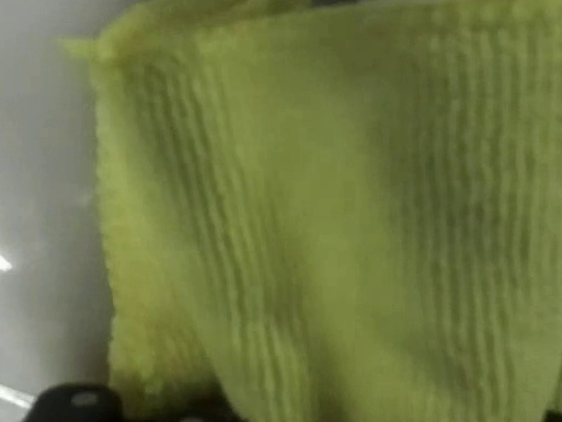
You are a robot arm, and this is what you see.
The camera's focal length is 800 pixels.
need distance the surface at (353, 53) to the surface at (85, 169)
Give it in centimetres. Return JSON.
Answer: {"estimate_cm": 5.6}
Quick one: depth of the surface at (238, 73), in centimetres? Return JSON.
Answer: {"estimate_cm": 10.6}
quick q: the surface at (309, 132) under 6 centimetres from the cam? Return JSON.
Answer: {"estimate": false}
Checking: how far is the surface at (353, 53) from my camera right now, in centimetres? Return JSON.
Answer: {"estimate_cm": 10.4}
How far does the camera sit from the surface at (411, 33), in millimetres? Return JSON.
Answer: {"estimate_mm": 100}
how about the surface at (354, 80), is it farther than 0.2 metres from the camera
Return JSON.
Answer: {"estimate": false}
